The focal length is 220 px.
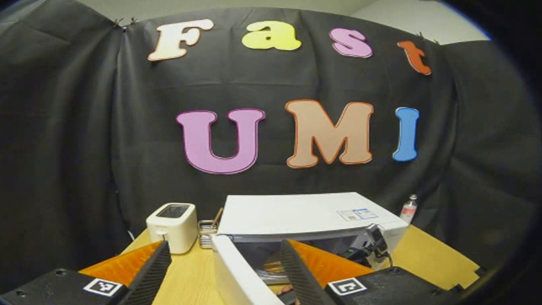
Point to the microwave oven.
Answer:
(300, 217)

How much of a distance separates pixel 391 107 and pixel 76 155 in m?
1.222

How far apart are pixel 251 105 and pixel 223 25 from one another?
383mm

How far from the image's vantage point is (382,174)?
0.817 metres

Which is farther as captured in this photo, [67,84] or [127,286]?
[67,84]

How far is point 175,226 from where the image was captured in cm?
52.6

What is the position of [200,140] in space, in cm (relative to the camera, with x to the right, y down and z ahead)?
(-24.0, -4.9, 70.3)

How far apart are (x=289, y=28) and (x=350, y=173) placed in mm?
684

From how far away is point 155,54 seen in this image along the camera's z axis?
2.056 ft

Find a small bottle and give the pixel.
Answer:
(408, 209)

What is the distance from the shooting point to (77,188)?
0.475 m

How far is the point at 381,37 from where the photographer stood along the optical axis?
0.761m

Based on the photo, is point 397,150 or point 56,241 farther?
point 397,150

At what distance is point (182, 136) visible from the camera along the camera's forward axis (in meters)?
0.693

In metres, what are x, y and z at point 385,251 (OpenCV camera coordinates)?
(0.239, 0.210, 0.333)

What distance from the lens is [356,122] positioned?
78.9 cm

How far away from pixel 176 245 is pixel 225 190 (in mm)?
288

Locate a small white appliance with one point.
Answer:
[171,226]

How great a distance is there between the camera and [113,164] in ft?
2.129

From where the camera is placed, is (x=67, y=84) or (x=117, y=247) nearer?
(x=67, y=84)
